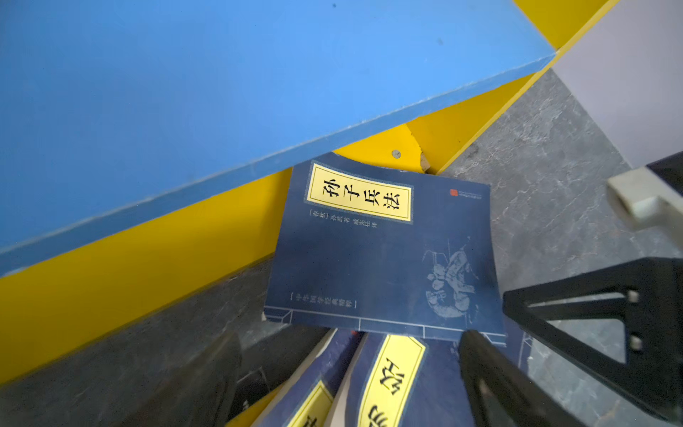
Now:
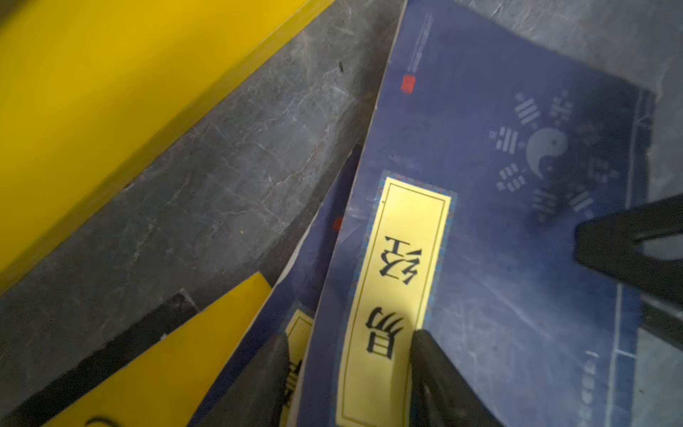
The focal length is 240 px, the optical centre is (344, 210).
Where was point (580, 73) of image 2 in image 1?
[505, 280]
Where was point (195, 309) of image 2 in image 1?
[258, 382]
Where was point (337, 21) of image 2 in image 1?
hidden
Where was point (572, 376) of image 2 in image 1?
out of view
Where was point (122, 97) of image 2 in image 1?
[252, 223]
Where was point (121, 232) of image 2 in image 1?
[217, 310]
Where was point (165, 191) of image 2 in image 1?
[257, 288]
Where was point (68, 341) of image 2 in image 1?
[147, 390]
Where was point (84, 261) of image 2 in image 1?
[182, 325]
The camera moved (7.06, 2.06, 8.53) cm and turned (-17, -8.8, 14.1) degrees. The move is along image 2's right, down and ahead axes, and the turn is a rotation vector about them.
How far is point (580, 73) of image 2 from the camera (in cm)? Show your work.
In image 1: (505, 280)
Lens distortion: small, but non-square pixels can throw off triangulation
Depth by eye ≈ 12.7 cm
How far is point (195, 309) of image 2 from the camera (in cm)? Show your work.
In image 1: (258, 382)
Lens distortion: small, but non-square pixels can throw off triangulation
Depth by eye ≈ 13.0 cm
